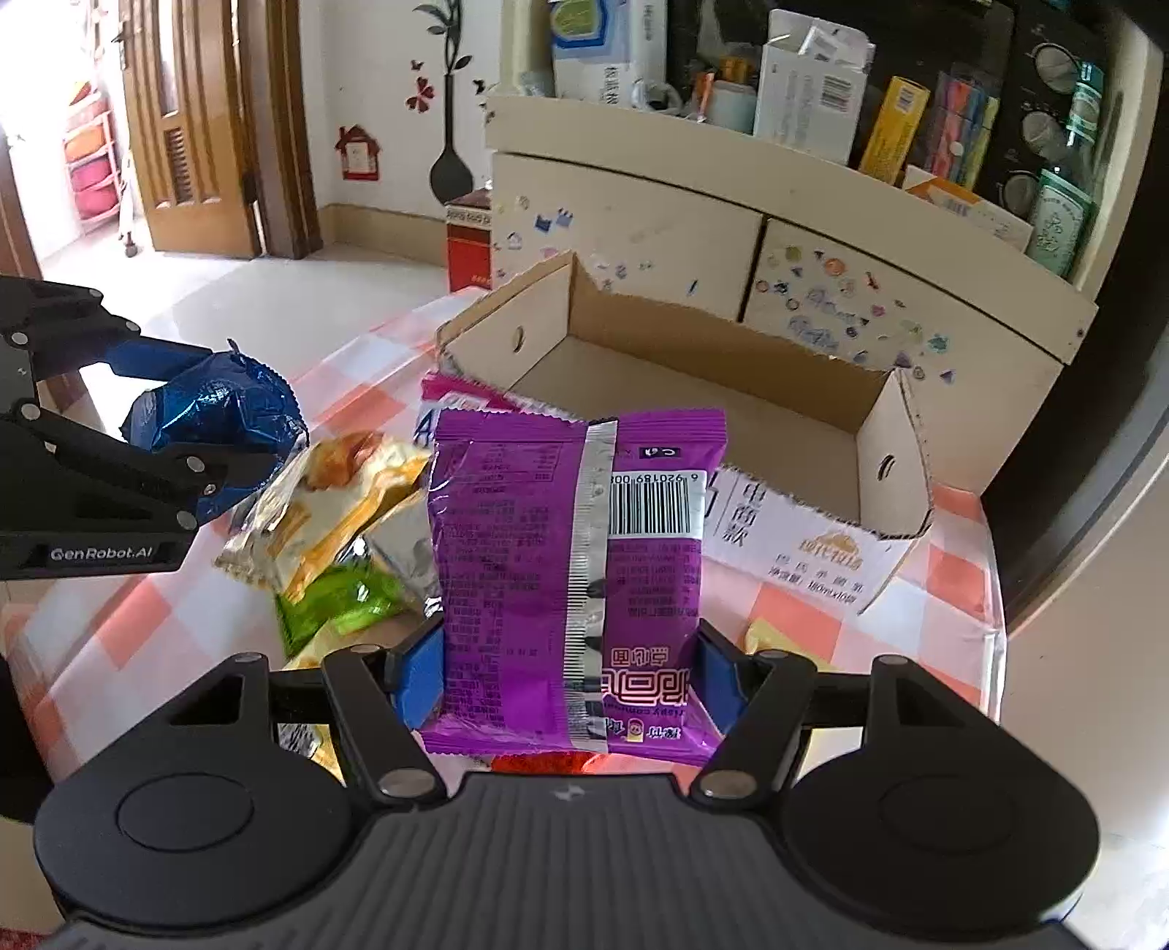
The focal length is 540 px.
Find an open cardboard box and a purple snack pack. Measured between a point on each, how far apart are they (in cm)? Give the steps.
Open cardboard box: pixel (899, 438), depth ~ 31.1 cm
Purple snack pack: pixel (570, 570), depth ~ 12.5 cm
Offset in the image plane ~ 22.5 cm
Depth offset = 31.1 - 12.5 = 18.6 cm
Straight-line distance = sqrt(offset in the image plane**2 + depth offset**2) = sqrt(22.5**2 + 18.6**2) = 29.2 cm
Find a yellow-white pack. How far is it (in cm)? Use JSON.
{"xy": [329, 497], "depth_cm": 24.7}
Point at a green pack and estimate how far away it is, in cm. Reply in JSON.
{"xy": [336, 599], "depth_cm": 25.3}
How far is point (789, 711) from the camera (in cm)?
7.3
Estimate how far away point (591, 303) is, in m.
0.437
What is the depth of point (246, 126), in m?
0.979
